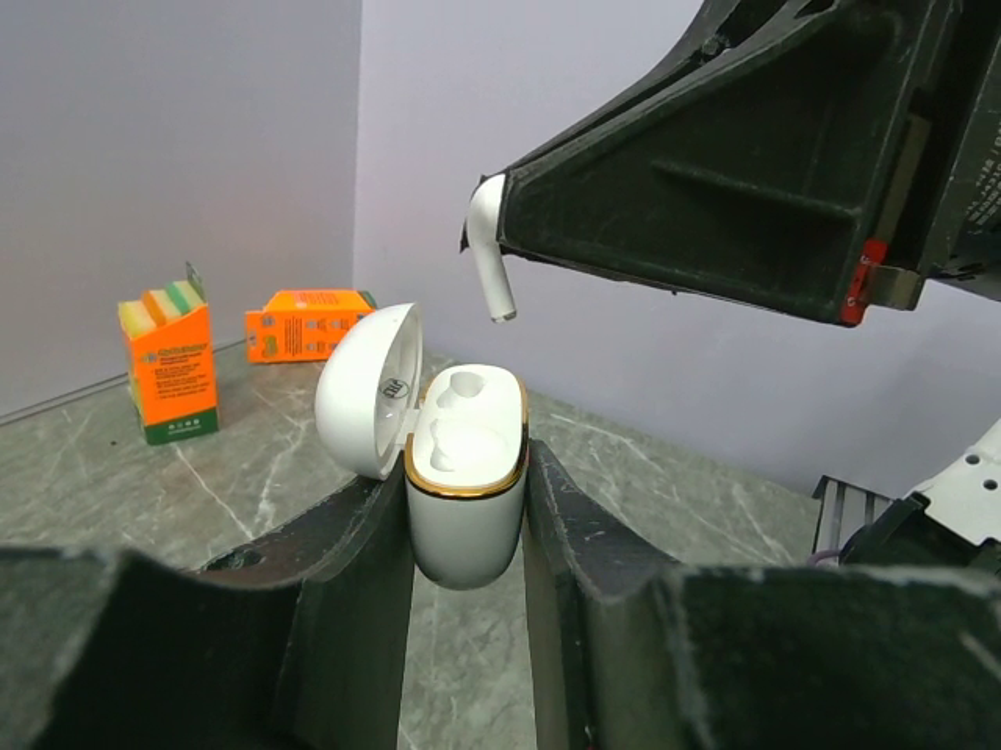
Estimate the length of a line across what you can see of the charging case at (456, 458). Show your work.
Physical size ≈ 5.0 cm
Endpoints: (354, 327), (517, 535)
Apparent size = √((517 − 354)² + (535 − 327)²) = 264 px
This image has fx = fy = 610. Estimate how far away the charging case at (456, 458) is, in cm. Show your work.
Distance from the camera = focal length × physical size / apparent size = 610 × 5.0 / 264 = 11.6 cm
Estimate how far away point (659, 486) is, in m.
0.645
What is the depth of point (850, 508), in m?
0.649
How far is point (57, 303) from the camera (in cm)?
62.3
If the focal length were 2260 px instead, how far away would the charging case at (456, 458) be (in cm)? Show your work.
Distance from the camera = focal length × physical size / apparent size = 2260 × 5.0 / 264 = 42.8 cm
